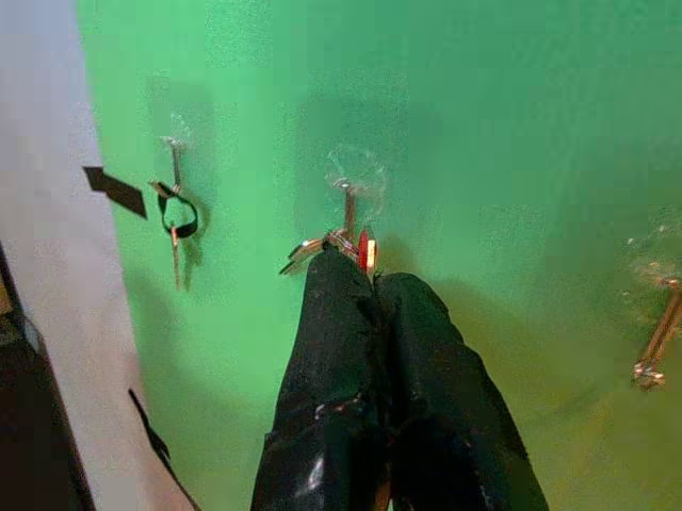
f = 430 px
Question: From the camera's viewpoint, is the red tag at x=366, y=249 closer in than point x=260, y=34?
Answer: yes

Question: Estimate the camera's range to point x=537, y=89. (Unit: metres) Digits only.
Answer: 0.096

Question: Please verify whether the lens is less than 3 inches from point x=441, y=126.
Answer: no

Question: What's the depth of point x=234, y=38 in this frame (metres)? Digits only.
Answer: 0.154

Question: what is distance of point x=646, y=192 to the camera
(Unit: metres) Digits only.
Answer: 0.089

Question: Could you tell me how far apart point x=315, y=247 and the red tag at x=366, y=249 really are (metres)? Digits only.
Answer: 0.036

